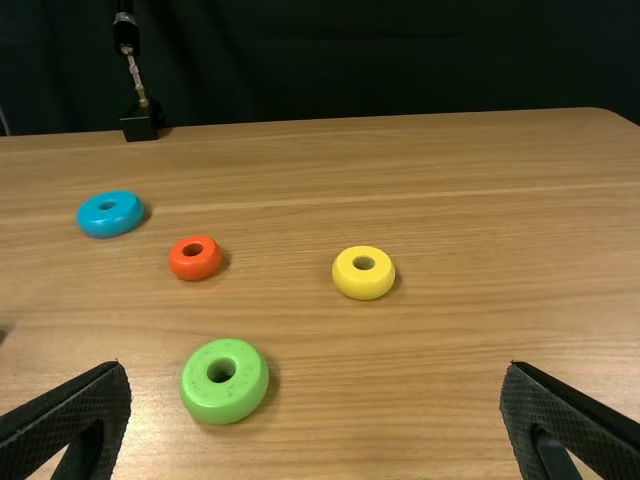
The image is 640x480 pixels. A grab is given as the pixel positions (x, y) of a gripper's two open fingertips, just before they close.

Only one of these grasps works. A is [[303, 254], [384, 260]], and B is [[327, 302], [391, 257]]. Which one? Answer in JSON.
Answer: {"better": "B", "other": "slips"}

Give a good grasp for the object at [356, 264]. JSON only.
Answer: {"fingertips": [[319, 276], [406, 282]]}

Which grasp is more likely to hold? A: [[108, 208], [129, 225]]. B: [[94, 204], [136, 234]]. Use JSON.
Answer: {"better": "B", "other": "too_narrow"}

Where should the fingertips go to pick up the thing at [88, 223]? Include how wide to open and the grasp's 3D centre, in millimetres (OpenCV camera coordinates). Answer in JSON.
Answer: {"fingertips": [[70, 233], [153, 205]], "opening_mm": 82, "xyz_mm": [-204, -23, 394]}

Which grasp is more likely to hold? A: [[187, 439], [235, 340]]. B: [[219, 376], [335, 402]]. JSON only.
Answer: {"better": "A", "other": "finger_hits_object"}

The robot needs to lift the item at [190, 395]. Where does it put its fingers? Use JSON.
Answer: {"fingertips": [[167, 413], [283, 364]]}

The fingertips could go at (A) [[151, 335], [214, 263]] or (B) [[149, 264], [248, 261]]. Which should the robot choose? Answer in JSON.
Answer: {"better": "B", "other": "finger_hits_object"}

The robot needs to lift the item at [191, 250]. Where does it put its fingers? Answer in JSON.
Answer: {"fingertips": [[159, 276], [234, 253]]}

